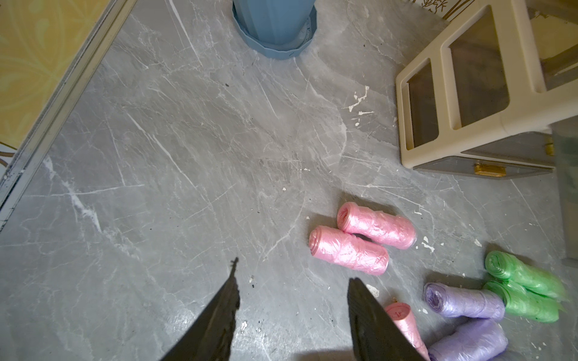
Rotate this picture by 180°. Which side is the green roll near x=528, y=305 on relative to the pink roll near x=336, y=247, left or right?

Left

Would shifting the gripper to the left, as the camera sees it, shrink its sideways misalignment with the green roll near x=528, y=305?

No

